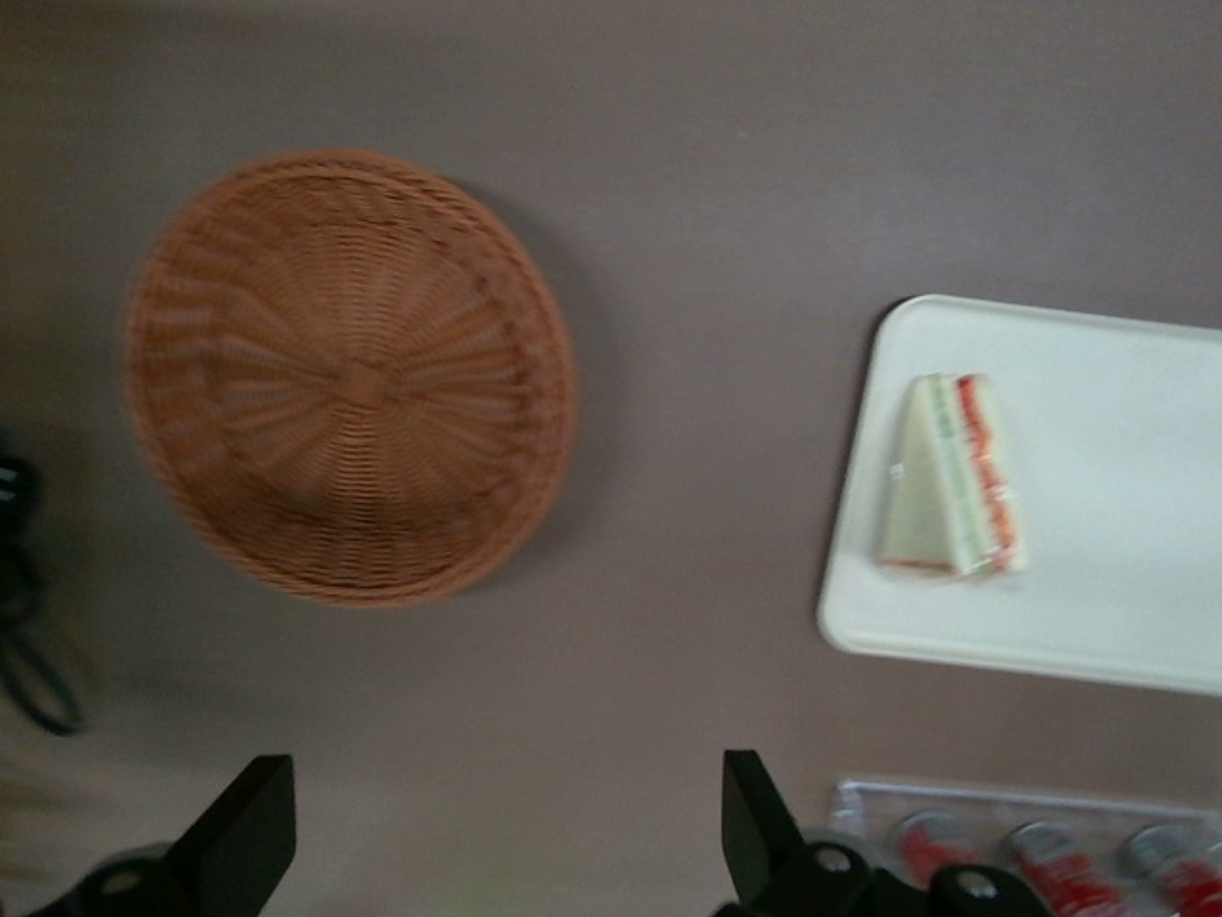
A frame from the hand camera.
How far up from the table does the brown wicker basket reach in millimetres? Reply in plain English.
The brown wicker basket stands 59 mm high.

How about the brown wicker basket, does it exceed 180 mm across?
Yes

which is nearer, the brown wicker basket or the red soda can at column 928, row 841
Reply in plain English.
When the brown wicker basket and the red soda can at column 928, row 841 are compared by distance to the camera, the closer is the brown wicker basket.

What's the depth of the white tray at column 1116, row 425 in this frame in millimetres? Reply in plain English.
The depth at the white tray at column 1116, row 425 is 521 mm.

